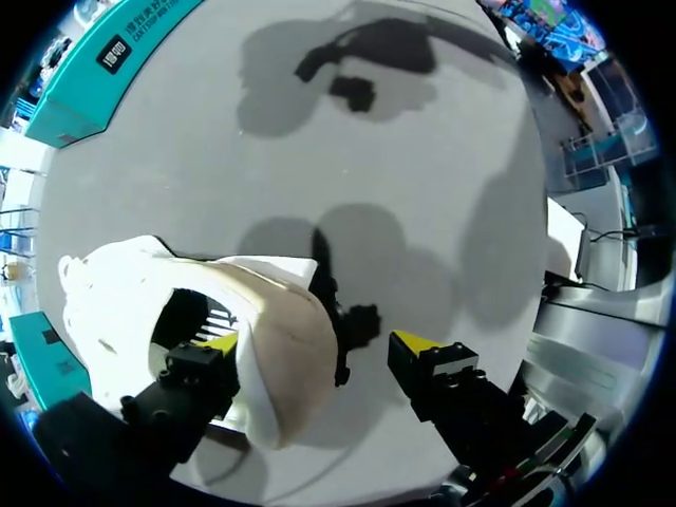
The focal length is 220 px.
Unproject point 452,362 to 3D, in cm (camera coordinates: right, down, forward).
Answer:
(4.4, 3.9, 6.3)

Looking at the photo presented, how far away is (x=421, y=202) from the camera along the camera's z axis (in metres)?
0.17

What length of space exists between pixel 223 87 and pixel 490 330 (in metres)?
0.37

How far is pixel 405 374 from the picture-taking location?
3.19 inches

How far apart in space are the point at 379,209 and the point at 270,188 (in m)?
0.09

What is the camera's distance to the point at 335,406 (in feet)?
0.55

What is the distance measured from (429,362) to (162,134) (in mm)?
292

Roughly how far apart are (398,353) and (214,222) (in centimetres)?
16.4

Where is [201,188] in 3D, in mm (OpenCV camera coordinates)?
(-112, -55, 169)

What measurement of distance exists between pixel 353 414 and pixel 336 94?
299 mm

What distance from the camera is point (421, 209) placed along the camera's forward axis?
0.559ft

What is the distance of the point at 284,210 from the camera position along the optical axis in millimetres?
169

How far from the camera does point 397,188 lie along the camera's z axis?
170 mm

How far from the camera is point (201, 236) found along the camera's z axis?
16.8cm

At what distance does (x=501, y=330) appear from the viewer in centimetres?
17.0

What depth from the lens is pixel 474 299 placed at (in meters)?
0.17

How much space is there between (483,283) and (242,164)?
0.24m

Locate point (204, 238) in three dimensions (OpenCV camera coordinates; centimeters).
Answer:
(-10.5, -1.1, 16.8)
